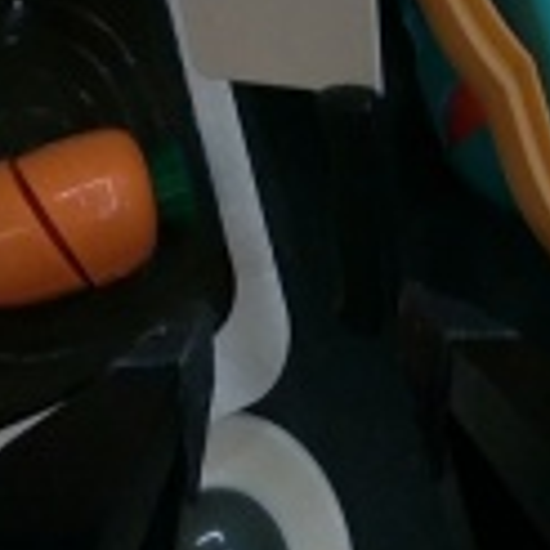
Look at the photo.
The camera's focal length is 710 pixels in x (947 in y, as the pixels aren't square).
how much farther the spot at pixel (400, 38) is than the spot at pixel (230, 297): 0.04 m
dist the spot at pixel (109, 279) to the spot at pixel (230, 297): 0.05 m
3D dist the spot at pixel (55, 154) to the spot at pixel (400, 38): 0.15 m
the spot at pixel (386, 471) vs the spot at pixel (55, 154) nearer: the spot at pixel (55, 154)
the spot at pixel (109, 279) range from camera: 0.22 m
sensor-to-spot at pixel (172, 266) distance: 0.25 m
